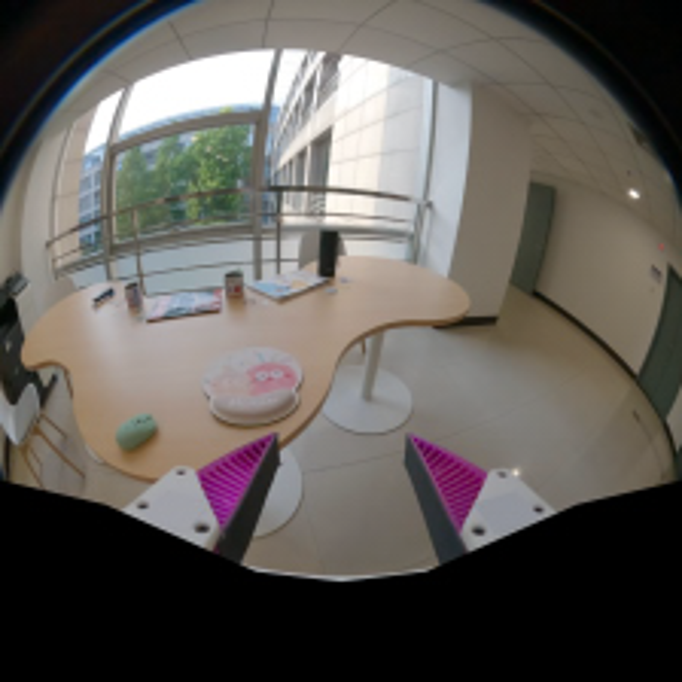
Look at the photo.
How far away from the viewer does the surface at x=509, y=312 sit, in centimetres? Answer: 314.8
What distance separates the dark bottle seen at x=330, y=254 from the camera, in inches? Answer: 43.7
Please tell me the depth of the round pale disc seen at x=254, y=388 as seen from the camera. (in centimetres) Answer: 53.5
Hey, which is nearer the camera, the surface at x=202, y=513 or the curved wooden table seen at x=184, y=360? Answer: surface at x=202, y=513
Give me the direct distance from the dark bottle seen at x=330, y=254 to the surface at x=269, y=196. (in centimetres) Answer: 132.3
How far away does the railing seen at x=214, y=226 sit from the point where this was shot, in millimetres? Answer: 1963
